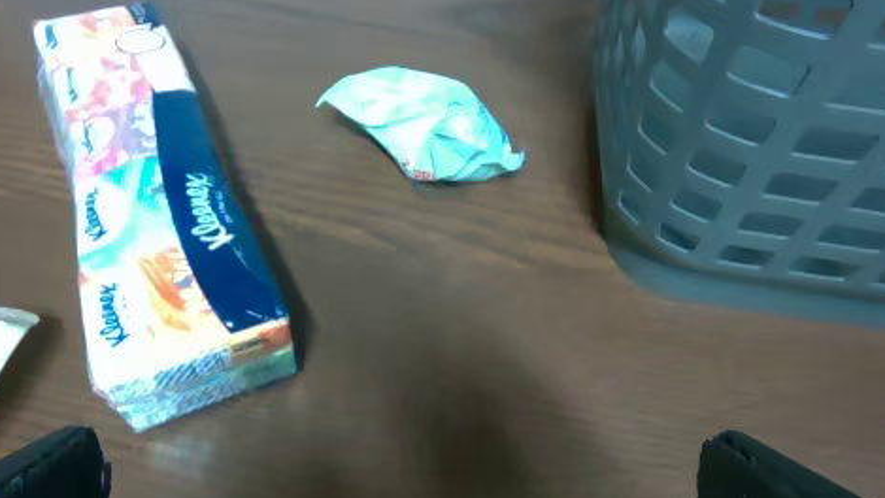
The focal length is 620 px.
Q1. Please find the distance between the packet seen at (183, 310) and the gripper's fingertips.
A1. Something like 164mm.

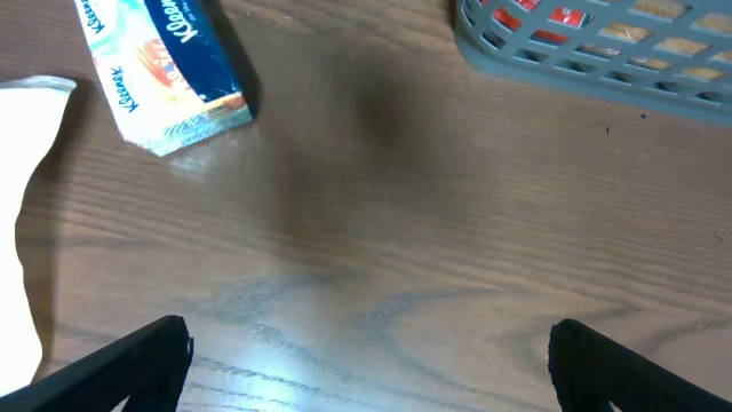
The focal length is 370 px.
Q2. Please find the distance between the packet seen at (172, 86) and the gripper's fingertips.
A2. Something like 202mm.

